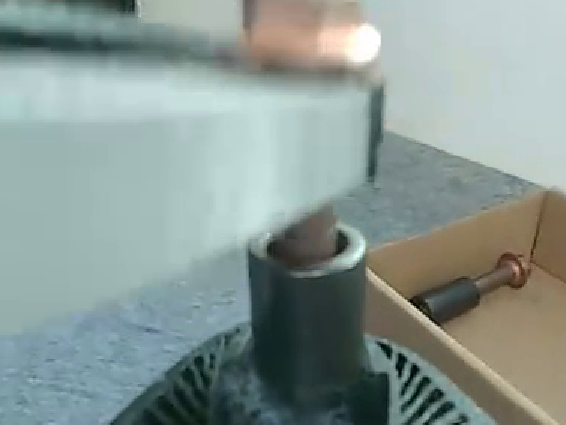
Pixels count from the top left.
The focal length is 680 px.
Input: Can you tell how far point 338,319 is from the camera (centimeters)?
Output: It's about 10.0 cm away.
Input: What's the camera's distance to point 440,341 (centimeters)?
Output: 25.7 cm from the camera.
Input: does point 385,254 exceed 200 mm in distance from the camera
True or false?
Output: true
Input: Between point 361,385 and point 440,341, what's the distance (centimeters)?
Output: They're about 15.9 cm apart.
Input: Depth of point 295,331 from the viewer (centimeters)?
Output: Depth: 10.0 cm.
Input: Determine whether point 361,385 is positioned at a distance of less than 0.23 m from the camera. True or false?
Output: true
